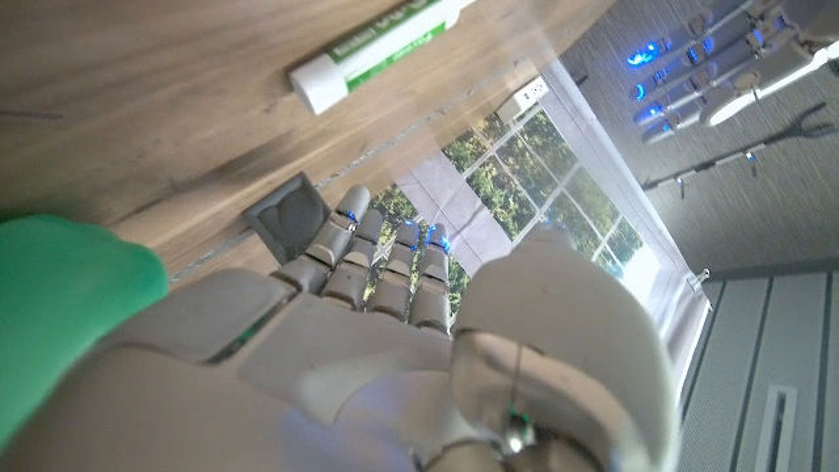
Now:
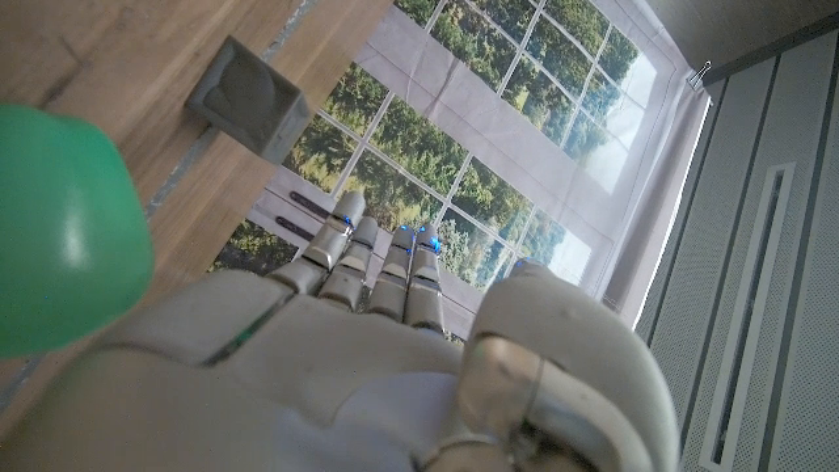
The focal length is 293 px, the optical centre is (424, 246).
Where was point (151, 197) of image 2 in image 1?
[173, 273]
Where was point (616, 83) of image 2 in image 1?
[622, 264]
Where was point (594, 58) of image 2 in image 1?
[604, 237]
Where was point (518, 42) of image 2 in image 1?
[539, 207]
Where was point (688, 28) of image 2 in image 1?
[689, 235]
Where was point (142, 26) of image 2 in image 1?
[237, 169]
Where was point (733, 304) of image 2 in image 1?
out of view
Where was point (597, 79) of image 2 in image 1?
[604, 256]
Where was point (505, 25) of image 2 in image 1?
[530, 190]
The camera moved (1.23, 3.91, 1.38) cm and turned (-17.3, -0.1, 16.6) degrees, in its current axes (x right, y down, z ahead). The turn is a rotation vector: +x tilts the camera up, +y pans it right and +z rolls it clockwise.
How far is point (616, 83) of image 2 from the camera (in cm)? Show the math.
Match in image 1: (622, 264)
Lens distortion: small, but non-square pixels can throw off triangulation
Depth ≈ 78.1 cm
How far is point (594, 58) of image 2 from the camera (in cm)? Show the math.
Match in image 1: (604, 237)
Lens distortion: small, but non-square pixels can throw off triangulation
Depth ≈ 75.8 cm
